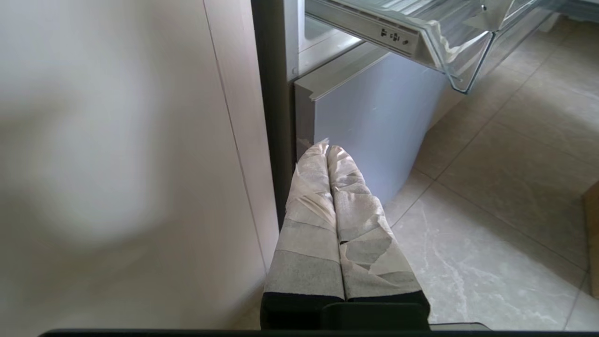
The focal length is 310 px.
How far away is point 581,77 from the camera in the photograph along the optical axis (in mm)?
1938

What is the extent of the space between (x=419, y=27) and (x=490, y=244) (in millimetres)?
1125

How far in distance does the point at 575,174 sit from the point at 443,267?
89.6cm

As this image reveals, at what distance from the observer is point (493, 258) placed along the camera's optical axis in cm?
116.4

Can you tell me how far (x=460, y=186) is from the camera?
1.372 metres

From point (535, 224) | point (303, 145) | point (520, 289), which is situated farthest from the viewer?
point (535, 224)

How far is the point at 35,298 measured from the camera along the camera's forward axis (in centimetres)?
40.3

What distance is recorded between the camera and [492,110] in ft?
5.653

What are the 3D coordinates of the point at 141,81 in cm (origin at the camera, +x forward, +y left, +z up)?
(34.8, 17.7, 10.1)

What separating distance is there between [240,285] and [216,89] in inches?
24.47

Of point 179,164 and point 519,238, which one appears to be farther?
point 519,238

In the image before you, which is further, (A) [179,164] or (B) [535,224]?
(B) [535,224]

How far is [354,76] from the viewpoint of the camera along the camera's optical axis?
1.713 feet

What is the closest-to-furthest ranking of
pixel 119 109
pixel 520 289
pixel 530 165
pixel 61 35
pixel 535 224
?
pixel 61 35 < pixel 119 109 < pixel 520 289 < pixel 535 224 < pixel 530 165

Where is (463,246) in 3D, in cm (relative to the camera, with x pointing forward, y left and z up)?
(119.1, -65.4, -29.9)

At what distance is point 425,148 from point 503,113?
23.57 inches

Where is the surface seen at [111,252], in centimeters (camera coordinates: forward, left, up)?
(45.4, 27.7, -12.2)

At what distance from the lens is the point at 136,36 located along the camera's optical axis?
1.042 ft

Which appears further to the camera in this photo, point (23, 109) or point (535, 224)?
point (535, 224)

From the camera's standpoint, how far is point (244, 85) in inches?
18.44

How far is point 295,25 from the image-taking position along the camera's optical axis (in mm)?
451

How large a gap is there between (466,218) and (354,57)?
1017mm

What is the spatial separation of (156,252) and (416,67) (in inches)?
26.03
